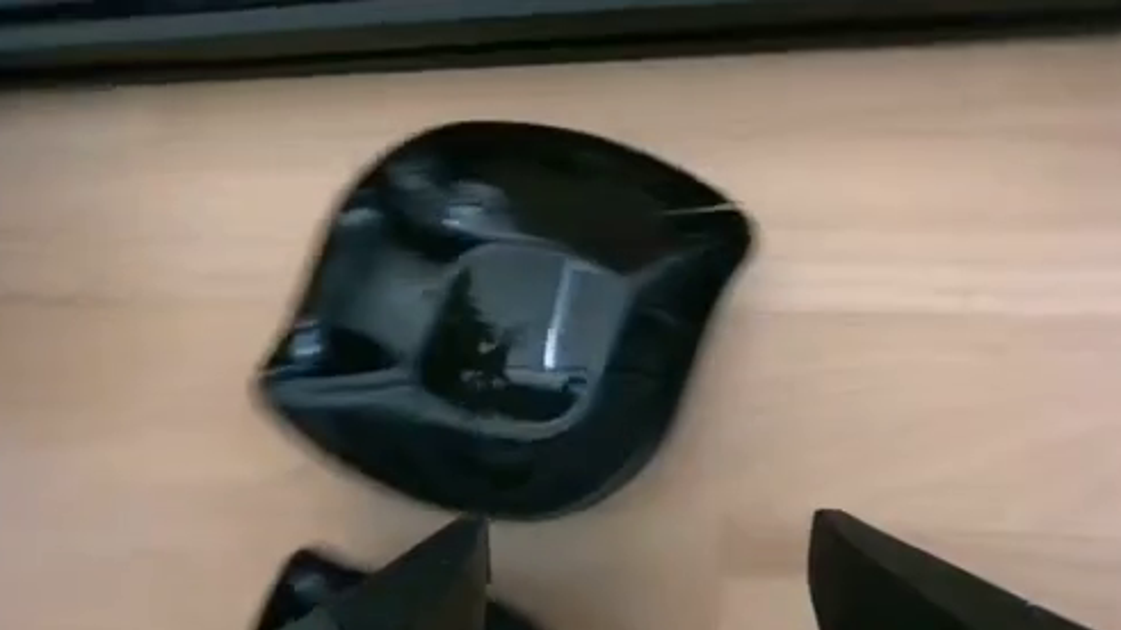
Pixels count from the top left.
Let me know whether the glossy black wavy-edged mini plate at (480, 364) exceeds 4cm in width.
=> Yes.
